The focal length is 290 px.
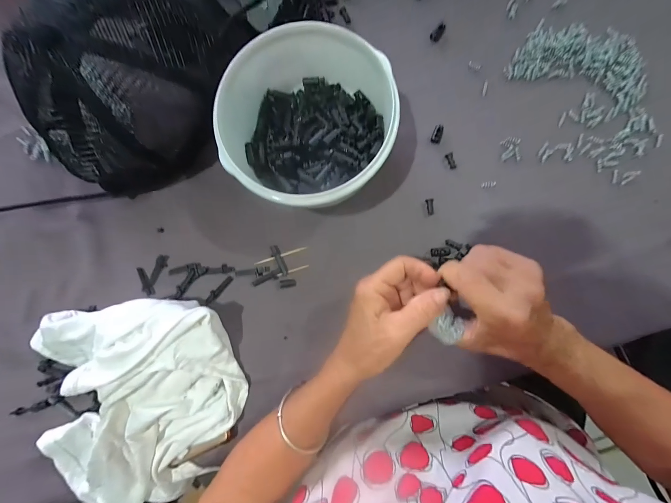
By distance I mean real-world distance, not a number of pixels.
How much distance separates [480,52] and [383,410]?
1.325 feet

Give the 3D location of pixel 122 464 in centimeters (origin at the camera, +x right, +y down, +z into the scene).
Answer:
(-21.4, 21.5, 29.2)

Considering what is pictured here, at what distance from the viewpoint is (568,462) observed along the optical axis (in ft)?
0.75

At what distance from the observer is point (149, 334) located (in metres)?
0.28

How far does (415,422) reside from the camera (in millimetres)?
287

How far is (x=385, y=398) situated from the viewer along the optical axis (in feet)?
1.01

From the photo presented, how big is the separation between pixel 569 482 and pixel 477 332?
0.12 meters

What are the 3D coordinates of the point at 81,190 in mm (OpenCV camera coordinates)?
(-299, -71, 341)

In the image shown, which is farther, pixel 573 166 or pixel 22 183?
pixel 22 183

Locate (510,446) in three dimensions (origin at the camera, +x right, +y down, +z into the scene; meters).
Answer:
(0.136, 0.152, 0.226)

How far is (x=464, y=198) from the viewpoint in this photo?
1.012ft

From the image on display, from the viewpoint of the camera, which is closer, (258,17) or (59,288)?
(258,17)

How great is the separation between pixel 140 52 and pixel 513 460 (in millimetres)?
426

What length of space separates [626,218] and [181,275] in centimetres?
48.1

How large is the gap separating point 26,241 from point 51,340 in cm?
13.1

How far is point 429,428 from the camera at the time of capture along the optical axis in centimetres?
28.0

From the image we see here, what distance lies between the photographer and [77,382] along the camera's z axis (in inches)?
10.55

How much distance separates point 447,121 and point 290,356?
309mm

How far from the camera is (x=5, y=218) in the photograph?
327 mm

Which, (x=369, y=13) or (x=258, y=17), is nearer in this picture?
(x=258, y=17)

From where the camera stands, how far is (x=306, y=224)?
0.32 meters
